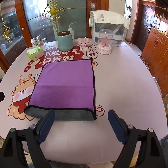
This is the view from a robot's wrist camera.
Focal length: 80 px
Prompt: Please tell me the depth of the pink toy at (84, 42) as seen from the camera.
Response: It's 500 millimeters away.

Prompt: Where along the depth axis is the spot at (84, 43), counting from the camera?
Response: Looks like 502 millimeters.

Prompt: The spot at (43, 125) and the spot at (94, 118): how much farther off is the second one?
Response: 169 millimeters more distance.

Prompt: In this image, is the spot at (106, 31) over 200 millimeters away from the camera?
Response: Yep.

